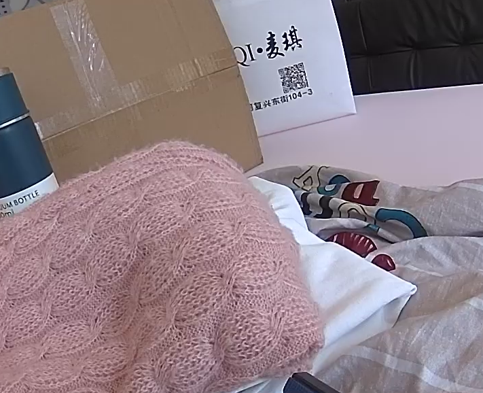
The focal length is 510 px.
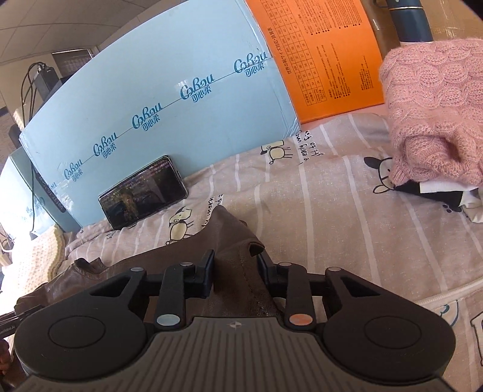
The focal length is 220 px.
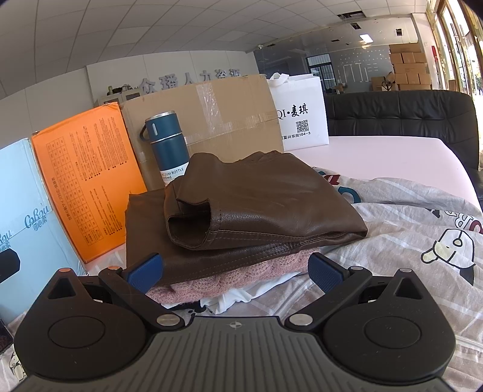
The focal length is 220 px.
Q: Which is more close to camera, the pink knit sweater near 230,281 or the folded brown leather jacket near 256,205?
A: The folded brown leather jacket.
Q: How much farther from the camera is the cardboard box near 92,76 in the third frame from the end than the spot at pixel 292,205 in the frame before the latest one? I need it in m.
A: 0.336 meters.
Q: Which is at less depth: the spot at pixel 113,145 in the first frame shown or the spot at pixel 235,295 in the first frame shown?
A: The spot at pixel 235,295 in the first frame shown.
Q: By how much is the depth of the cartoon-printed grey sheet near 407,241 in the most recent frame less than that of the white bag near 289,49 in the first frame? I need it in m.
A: 0.606 meters.
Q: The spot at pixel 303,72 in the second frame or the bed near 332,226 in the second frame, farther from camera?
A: The spot at pixel 303,72 in the second frame.
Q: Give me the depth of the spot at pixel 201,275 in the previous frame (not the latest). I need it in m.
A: About 0.092 meters.
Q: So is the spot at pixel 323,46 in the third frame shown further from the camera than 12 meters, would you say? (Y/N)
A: N.
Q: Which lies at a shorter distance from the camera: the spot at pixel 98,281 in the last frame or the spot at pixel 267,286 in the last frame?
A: The spot at pixel 98,281 in the last frame.
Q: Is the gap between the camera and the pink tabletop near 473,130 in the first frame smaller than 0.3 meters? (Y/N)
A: N.
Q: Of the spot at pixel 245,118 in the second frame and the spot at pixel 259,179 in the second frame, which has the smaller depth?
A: The spot at pixel 259,179 in the second frame.
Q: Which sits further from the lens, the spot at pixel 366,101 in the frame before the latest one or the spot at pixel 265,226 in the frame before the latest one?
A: The spot at pixel 366,101 in the frame before the latest one.
